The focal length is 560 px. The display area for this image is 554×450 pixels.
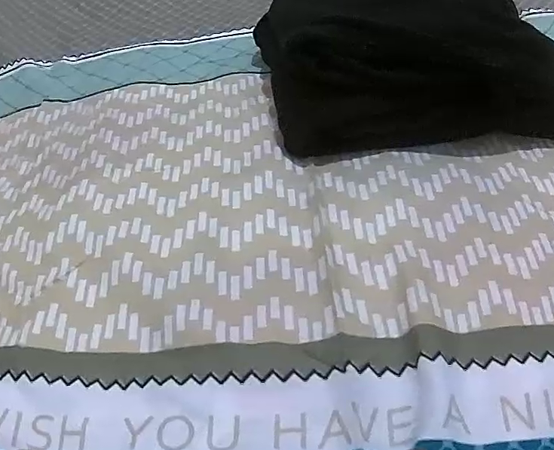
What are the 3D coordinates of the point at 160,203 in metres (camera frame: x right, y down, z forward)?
(-0.073, -0.015, 0.351)

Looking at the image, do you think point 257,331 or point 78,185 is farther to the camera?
point 78,185

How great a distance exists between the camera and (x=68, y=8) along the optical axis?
0.584 meters

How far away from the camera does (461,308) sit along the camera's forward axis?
0.891ft

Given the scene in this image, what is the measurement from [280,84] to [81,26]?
316mm

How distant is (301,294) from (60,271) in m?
0.141

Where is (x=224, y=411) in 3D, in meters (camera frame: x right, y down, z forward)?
(-0.023, 0.084, 0.242)

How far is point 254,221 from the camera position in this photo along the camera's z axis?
1.084 ft

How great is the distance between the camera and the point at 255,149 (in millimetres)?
382

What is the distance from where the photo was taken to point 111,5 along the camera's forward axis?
1.918 feet

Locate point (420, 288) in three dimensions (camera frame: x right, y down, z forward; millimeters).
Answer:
(74, 31, 281)

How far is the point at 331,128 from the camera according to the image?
1.175ft

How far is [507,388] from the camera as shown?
0.234 m

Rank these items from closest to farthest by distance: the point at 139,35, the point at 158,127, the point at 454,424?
the point at 454,424, the point at 158,127, the point at 139,35

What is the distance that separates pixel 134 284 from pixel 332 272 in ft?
0.352

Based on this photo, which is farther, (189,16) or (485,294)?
(189,16)

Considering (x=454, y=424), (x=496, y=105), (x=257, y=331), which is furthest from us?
(x=496, y=105)

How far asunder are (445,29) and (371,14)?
48 millimetres

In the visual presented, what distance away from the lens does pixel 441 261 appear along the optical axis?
0.298 meters

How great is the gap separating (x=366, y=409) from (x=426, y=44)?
221 mm

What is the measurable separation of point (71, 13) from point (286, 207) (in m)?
0.410

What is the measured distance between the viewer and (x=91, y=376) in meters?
0.261

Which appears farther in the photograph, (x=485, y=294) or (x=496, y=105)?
(x=496, y=105)
